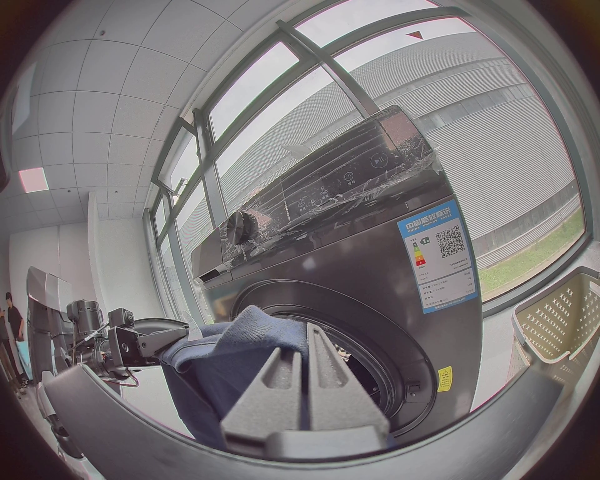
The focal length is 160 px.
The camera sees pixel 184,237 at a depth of 2.108 metres.
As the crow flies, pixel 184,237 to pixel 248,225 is 2.477 metres.
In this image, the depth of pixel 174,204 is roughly 2.191 metres.
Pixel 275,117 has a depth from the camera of 1.158 metres.
